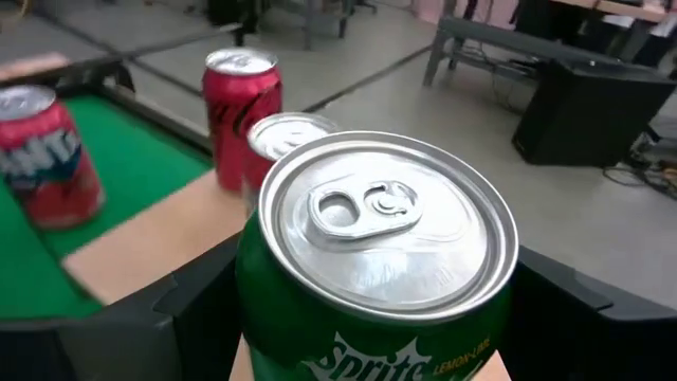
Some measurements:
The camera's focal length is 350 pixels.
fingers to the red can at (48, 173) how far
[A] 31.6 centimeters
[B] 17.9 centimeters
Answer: A
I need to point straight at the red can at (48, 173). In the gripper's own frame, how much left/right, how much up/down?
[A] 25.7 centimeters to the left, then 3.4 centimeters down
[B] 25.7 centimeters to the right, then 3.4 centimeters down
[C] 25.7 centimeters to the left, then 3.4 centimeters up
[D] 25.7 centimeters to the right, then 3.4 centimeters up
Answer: A
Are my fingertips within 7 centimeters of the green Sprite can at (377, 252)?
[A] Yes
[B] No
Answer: A
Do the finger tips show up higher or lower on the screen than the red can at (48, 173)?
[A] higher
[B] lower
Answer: B
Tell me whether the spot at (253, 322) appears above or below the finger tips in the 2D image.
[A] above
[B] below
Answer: B
